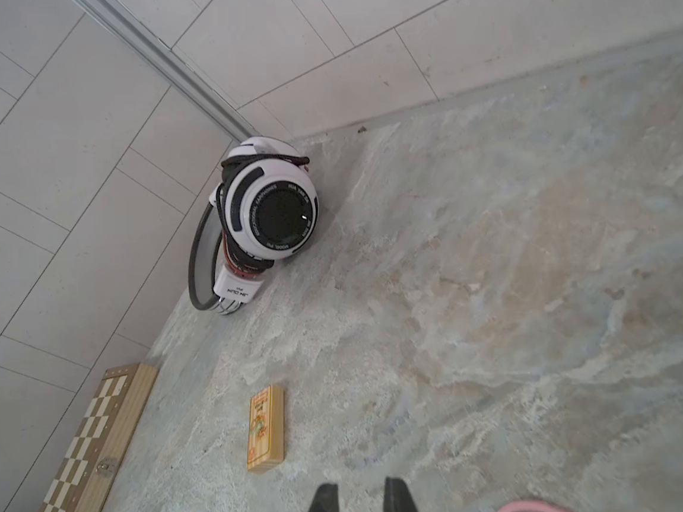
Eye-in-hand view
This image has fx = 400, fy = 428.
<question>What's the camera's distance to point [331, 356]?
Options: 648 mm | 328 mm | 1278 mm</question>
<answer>328 mm</answer>
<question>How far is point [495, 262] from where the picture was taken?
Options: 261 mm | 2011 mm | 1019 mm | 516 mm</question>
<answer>261 mm</answer>
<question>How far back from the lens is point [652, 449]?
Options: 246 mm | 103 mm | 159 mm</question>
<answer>159 mm</answer>
